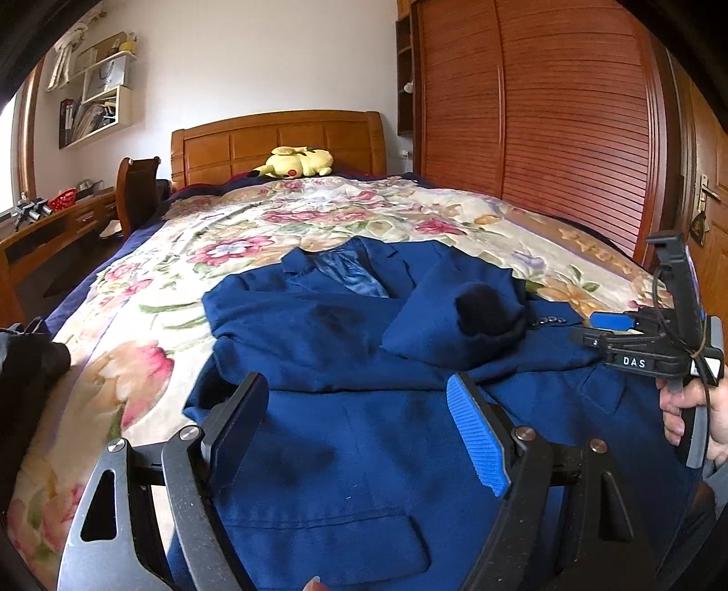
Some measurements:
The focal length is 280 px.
Input: Using depth, how far is the surface at (x=521, y=458) from the surface at (x=197, y=438)?
(1) 14 cm
(2) 10 cm
Output: (2)
Input: Which one is less deep in the scene, the surface at (x=521, y=458) or the surface at (x=563, y=373)?
(1) the surface at (x=563, y=373)
(2) the surface at (x=521, y=458)
Output: (2)
Input: Camera-to-surface at (x=389, y=145) range?
(1) 107 cm
(2) 180 cm
Output: (2)
Input: nearer the camera? the surface at (x=292, y=189) or the surface at (x=570, y=195)
(1) the surface at (x=292, y=189)
(2) the surface at (x=570, y=195)
Output: (2)
Input: Compute the norm of the vector from the surface at (x=563, y=373) to the surface at (x=389, y=145).
(1) 99 cm
(2) 202 cm
(3) 48 cm
(4) 412 cm
Output: (2)
Input: What is the direct line distance between the surface at (x=292, y=189) and the surface at (x=353, y=137)?
(1) 32 cm
(2) 150 cm
(3) 69 cm
Output: (3)
Input: Range to the surface at (x=353, y=137)?
(1) 470 cm
(2) 277 cm
(3) 163 cm
Output: (3)
